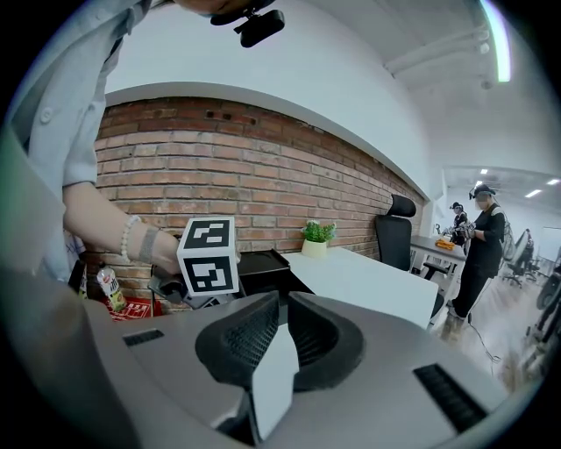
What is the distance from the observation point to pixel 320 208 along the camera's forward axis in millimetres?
760

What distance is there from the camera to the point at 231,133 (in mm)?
507

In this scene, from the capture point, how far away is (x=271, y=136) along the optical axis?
579mm

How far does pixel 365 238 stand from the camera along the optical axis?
3.320ft

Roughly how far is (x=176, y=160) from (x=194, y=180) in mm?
120

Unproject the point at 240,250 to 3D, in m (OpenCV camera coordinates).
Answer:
(-0.197, 0.117, 0.608)

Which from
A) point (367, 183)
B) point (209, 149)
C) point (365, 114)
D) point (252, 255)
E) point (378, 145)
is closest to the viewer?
point (252, 255)

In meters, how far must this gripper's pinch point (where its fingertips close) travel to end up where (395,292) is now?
0.488

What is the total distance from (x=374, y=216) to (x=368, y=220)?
10.7 centimetres

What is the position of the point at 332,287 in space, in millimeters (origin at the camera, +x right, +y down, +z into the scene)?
(169, 207, 408)

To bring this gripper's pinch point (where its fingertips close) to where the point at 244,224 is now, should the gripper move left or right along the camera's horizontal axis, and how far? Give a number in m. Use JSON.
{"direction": "left", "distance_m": 0.164}

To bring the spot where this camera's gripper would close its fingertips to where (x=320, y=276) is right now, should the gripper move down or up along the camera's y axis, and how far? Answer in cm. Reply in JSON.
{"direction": "down", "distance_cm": 14.2}

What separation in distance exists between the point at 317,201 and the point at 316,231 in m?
0.196

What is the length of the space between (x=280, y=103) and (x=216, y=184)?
1.484ft

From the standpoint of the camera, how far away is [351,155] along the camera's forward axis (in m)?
0.812

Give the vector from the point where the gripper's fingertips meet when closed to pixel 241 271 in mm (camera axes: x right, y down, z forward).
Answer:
(-100, 67, 225)

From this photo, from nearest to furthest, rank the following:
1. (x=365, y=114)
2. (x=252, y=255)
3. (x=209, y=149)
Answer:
(x=252, y=255) < (x=209, y=149) < (x=365, y=114)

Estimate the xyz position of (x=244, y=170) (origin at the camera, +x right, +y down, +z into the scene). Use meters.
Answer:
(-0.171, -0.247, 0.558)

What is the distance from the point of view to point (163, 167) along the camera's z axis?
0.418 m

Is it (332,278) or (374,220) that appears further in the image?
(374,220)

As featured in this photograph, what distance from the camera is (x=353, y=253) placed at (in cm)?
73.8

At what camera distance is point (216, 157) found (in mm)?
501

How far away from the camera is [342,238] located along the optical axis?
881mm

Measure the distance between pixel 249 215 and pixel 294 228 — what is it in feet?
0.828

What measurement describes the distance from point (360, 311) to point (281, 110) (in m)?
0.745

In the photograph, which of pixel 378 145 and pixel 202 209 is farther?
pixel 378 145

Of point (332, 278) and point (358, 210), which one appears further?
point (358, 210)
